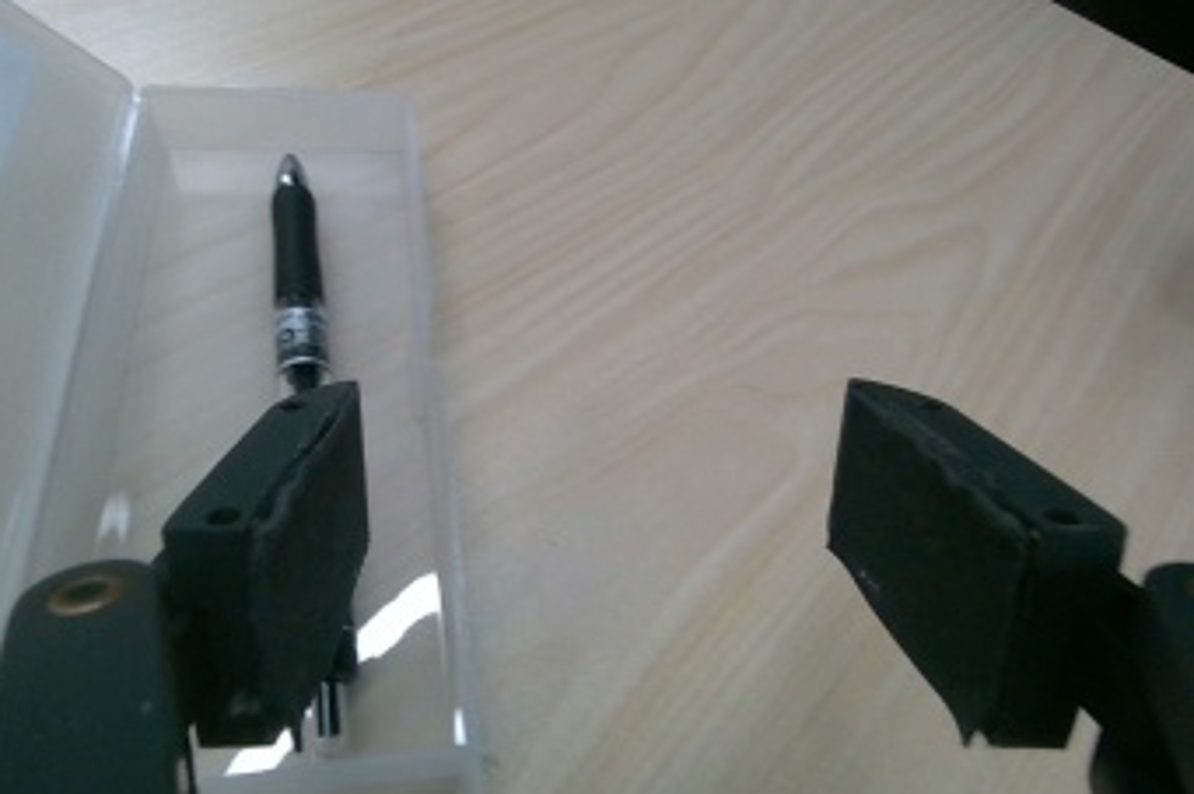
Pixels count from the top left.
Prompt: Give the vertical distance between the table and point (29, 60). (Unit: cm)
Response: About 3.6 cm

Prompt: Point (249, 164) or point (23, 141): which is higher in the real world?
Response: Point (23, 141)

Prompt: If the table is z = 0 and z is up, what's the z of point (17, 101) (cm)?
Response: About 3.5 cm

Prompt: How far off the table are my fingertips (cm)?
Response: About 5.7 cm

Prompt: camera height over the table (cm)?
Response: About 15.2 cm

